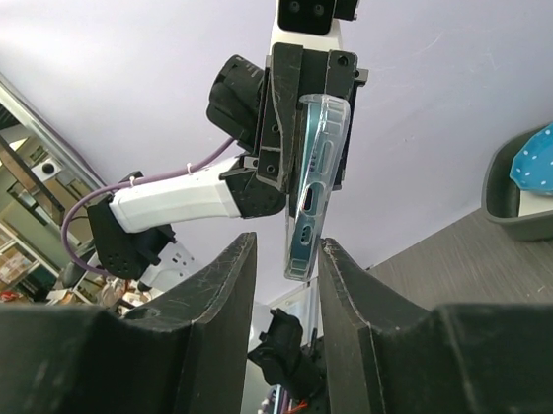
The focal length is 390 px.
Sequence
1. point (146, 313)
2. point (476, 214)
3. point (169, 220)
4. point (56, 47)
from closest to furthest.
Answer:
point (146, 313) < point (169, 220) < point (476, 214) < point (56, 47)

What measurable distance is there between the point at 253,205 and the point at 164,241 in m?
0.20

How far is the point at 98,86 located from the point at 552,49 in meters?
0.84

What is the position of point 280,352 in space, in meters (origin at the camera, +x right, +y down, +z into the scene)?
(0.007, 0.210, 0.562)

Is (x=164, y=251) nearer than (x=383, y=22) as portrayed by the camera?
Yes

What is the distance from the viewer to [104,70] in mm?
759

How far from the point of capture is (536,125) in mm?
694

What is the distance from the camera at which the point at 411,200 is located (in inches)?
31.36

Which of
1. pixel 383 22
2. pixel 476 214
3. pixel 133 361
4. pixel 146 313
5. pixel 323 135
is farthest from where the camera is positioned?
pixel 476 214

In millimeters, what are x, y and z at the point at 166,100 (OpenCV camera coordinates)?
(-218, -213, 770)

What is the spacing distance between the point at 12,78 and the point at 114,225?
1.737 feet

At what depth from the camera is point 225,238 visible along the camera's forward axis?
908 mm

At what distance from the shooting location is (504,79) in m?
0.67

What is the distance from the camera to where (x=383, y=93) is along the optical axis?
2.324ft

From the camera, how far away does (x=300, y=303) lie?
87.2 cm

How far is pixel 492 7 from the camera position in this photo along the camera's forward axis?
0.62 meters

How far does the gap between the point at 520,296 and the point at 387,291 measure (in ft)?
1.71

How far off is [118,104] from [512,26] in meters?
0.74

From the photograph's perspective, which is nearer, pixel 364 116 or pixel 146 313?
pixel 146 313

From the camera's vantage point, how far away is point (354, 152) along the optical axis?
0.77 m

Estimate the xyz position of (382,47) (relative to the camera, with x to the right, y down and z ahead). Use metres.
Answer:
(0.190, -0.285, 0.674)

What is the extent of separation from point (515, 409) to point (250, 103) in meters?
0.35

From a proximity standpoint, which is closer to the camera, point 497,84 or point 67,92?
point 497,84
